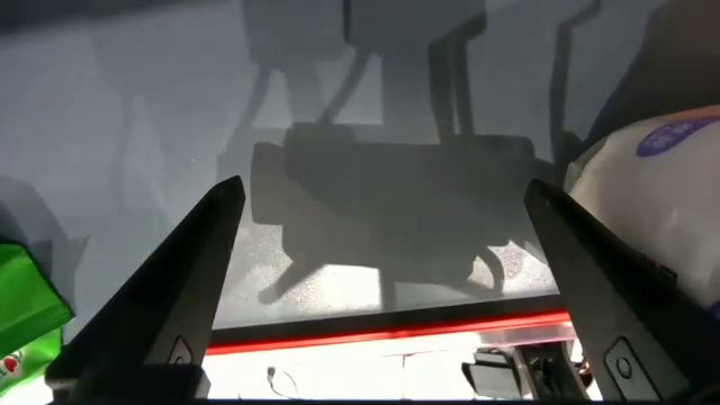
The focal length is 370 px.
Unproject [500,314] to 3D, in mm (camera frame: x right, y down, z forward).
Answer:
(58, 45, 157)

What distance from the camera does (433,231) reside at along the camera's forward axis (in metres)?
0.151

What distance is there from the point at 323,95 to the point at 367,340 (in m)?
0.102

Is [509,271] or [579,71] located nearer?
[579,71]

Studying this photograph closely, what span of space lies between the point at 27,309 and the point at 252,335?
0.099 metres

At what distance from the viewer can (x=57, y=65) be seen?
145 millimetres

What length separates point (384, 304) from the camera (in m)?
0.164

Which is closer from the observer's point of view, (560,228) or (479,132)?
(560,228)

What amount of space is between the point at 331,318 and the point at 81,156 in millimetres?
124

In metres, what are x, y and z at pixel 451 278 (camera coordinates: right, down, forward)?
(0.038, 0.030, 0.157)

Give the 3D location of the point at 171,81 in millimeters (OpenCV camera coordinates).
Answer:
(-74, -48, 143)

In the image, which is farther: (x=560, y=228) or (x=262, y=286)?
(x=262, y=286)

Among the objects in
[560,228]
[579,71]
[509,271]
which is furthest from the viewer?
[509,271]

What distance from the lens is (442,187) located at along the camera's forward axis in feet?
0.481

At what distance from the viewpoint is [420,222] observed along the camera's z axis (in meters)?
0.150

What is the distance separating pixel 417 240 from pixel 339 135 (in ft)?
0.173

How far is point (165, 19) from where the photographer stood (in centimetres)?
13.9

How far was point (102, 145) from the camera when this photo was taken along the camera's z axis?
15.0cm

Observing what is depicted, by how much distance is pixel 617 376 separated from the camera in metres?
0.085

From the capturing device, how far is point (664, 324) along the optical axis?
74mm

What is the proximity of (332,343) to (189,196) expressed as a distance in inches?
3.39

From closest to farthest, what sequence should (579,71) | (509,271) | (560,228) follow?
(560,228), (579,71), (509,271)

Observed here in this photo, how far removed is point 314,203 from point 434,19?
0.268 feet
